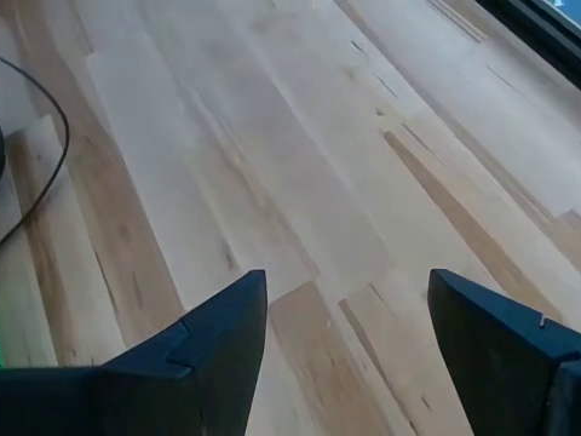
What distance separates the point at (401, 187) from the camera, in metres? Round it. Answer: It's roughly 0.27 m from the lens.
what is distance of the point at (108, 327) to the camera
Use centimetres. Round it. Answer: Its depth is about 27 cm.
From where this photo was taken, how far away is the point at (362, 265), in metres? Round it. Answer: About 0.25 m.
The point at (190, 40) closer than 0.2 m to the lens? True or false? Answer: False
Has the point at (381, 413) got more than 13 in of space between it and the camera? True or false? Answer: False
